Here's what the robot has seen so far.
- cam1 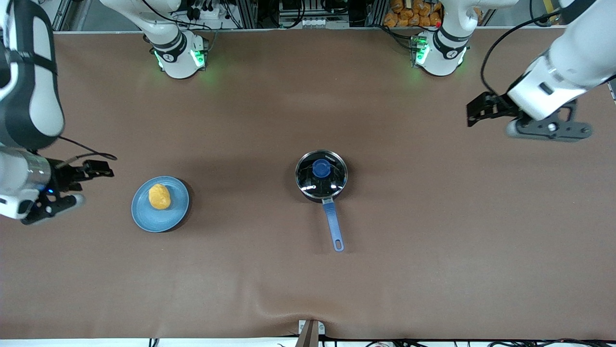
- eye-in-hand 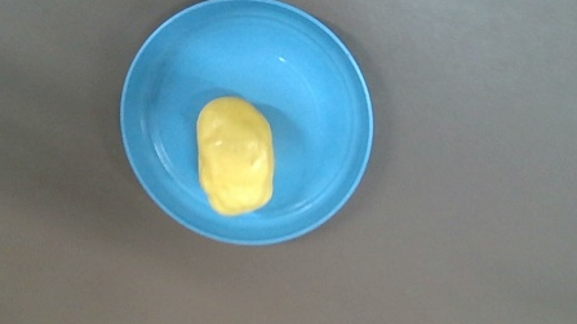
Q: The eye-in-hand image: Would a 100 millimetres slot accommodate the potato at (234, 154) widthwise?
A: Yes.
